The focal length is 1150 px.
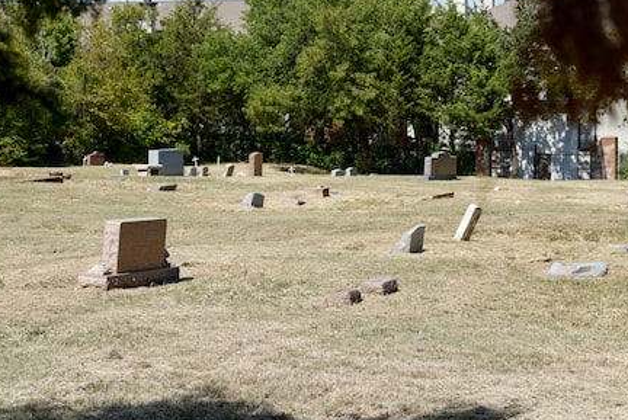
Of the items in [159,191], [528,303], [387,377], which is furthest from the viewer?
[159,191]

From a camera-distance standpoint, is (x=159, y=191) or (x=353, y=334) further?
(x=159, y=191)

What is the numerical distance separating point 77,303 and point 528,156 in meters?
40.5

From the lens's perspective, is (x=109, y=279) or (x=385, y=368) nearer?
(x=385, y=368)

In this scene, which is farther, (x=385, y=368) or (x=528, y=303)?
(x=528, y=303)

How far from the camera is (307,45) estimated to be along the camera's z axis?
51.5 metres

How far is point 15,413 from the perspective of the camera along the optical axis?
9.41 metres

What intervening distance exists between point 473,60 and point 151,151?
1723 centimetres

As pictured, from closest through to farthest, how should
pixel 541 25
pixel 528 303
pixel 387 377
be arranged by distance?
pixel 541 25, pixel 387 377, pixel 528 303

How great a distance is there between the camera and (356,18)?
49.8m

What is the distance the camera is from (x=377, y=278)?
15.5 metres

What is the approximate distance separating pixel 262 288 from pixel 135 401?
570cm

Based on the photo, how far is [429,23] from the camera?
51.2 metres

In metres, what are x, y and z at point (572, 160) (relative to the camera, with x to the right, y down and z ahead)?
(11.79, -2.26, 52.03)

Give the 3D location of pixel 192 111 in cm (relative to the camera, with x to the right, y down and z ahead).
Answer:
(-531, -435, 5115)

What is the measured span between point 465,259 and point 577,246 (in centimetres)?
309

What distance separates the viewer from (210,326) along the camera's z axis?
510 inches

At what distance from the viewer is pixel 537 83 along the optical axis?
114 inches

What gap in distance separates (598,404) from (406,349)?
8.38 feet

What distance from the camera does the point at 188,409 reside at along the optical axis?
31.4ft

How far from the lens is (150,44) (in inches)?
1987

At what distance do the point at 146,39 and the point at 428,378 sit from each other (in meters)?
41.4

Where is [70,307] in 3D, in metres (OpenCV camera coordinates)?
(-2.93, 1.17, 14.17)
